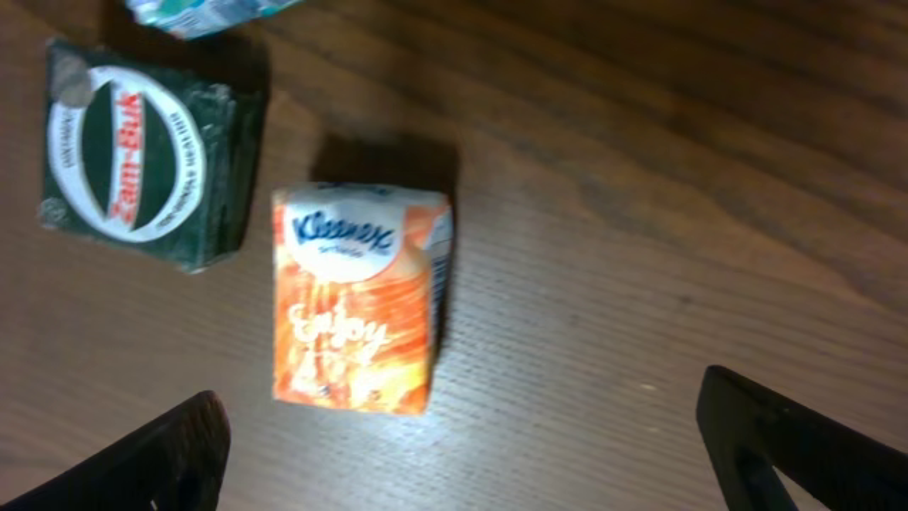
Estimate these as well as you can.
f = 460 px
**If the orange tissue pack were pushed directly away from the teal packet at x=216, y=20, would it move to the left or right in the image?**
right

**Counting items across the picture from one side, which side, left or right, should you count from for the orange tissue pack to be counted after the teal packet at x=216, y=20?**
left

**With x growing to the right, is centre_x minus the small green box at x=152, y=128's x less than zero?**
no

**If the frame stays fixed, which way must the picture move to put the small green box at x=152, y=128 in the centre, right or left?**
right

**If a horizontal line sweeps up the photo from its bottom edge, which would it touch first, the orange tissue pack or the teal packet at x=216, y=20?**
the orange tissue pack

